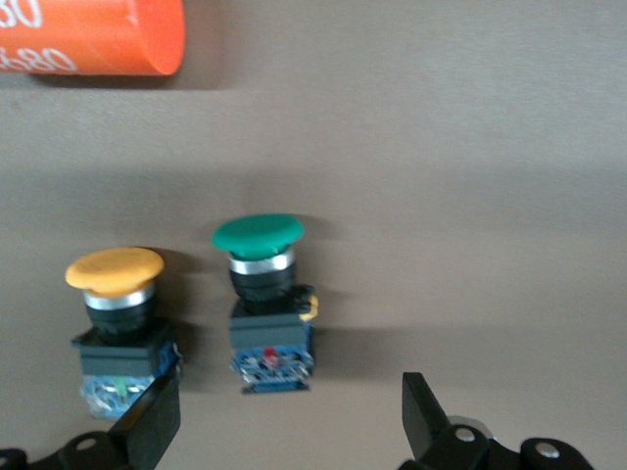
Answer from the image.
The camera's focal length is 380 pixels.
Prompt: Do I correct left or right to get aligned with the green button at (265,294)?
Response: left

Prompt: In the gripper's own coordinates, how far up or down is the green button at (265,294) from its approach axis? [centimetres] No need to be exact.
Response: 4 up

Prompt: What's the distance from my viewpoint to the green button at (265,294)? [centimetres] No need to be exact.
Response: 16

